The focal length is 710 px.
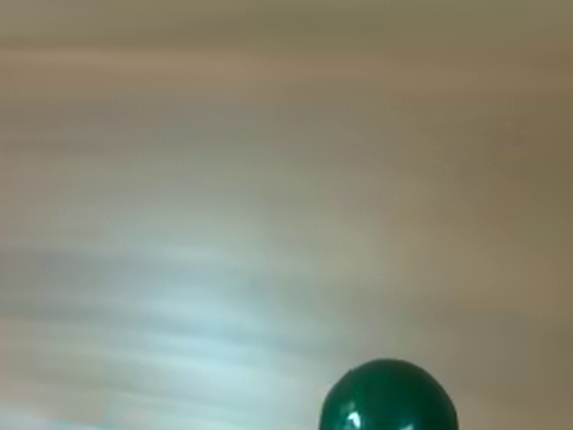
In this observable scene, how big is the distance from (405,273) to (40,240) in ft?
0.96

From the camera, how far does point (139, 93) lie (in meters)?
0.58

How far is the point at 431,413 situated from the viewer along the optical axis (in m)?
0.09

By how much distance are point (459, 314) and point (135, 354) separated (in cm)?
22.2

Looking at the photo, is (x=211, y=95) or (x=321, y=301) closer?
(x=321, y=301)

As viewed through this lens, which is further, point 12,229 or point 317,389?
point 12,229

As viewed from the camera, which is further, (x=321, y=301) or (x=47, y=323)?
(x=47, y=323)

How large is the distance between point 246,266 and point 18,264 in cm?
19.6

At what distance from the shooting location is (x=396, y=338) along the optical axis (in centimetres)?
42.0

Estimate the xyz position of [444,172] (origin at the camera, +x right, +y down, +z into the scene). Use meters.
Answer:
(0.101, -0.027, 0.443)

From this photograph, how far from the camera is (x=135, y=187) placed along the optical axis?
54.8 centimetres

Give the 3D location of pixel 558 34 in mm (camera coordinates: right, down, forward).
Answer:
(177, -118, 442)

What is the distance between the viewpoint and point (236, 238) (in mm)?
493

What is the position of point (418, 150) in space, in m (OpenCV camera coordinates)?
(0.087, -0.042, 0.457)

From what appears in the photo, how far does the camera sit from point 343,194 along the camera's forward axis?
1.539 feet

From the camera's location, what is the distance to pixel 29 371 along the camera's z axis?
52.8 cm

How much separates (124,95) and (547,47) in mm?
328

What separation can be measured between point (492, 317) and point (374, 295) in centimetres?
7.5

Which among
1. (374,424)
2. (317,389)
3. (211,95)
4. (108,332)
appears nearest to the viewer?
(374,424)

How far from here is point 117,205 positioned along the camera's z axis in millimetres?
549

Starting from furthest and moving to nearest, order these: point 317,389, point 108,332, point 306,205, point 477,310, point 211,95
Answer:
point 211,95
point 108,332
point 306,205
point 317,389
point 477,310

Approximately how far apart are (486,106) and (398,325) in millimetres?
152

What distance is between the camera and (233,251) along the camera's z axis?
491 mm
